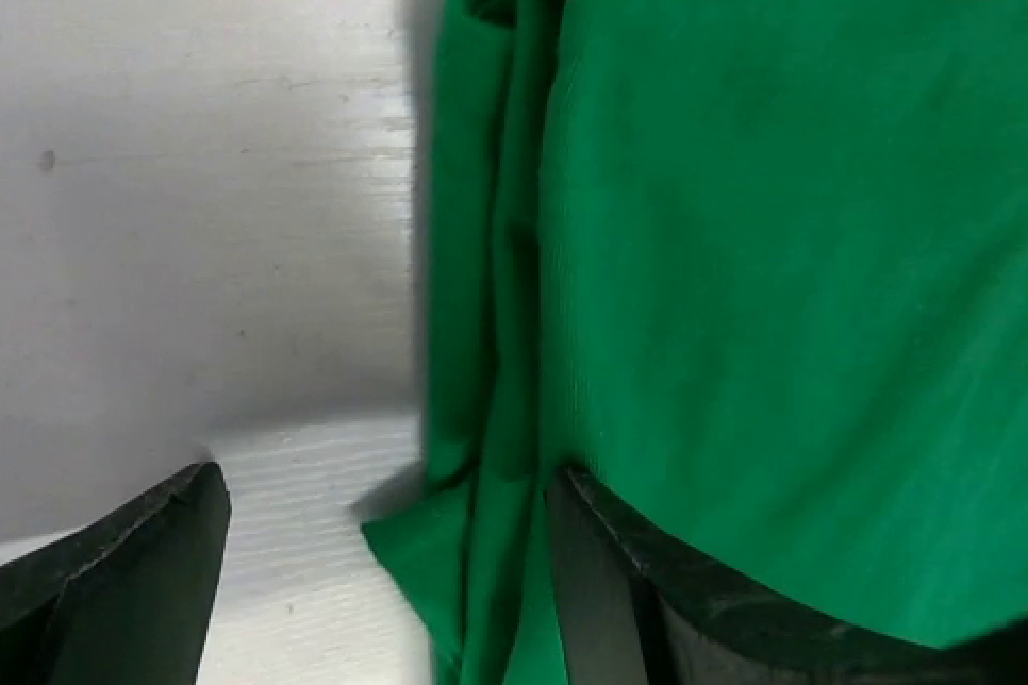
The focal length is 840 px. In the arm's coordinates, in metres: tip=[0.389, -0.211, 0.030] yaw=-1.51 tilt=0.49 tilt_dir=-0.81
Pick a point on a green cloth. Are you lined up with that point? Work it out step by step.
Green cloth: at (771, 141)
Where the gripper would land: (360, 445)
Offset right in the picture ≈ 0.066 m
Offset up in the picture ≈ 0.056 m
Picture right, in the arm's axes = (cos(yaw), sin(yaw)) = (cos(-1.51), sin(-1.51)) = (0.061, -0.998)
Picture up, in the arm's axes = (-sin(yaw), cos(yaw)) = (0.998, 0.061)
Move = offset right × picture right + offset up × picture up = 0.066 × (0.061, -0.998) + 0.056 × (0.998, 0.061) = (0.060, -0.062) m
Goal = tip + move = (0.389, -0.211) + (0.060, -0.062) = (0.449, -0.273) m
Distance to move = √(0.060² + (-0.062)²) = 0.086 m
Lined up (within 0.02 m)? 0.086 ≥ 0.02, so no
